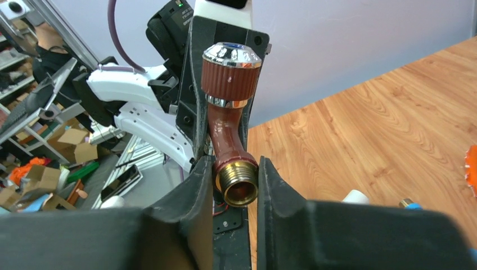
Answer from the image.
Would you say the white cylinder at pixel (356, 195) is left or right of the gripper?
right
Determine the left-right offset of the brown tap at pixel (232, 63) from the fingertips. In cm, please.
0.4cm right to line up with the brown tap at pixel (232, 63).
